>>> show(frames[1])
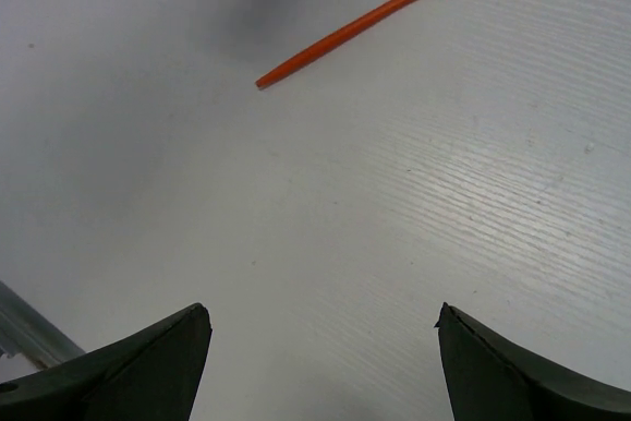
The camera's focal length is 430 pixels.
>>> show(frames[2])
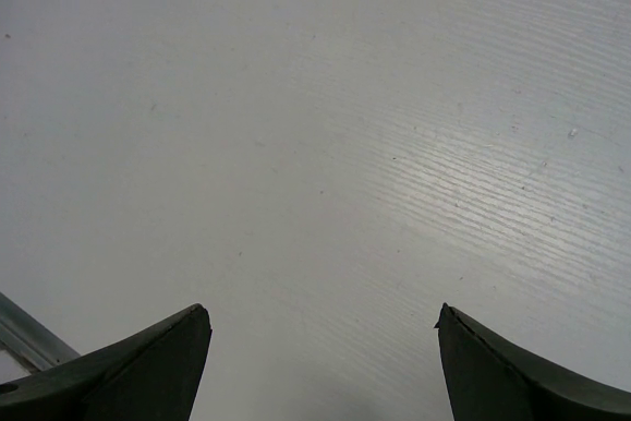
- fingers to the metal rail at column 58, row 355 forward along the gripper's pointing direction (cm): 8.0
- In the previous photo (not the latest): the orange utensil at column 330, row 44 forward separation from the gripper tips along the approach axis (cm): 22.4
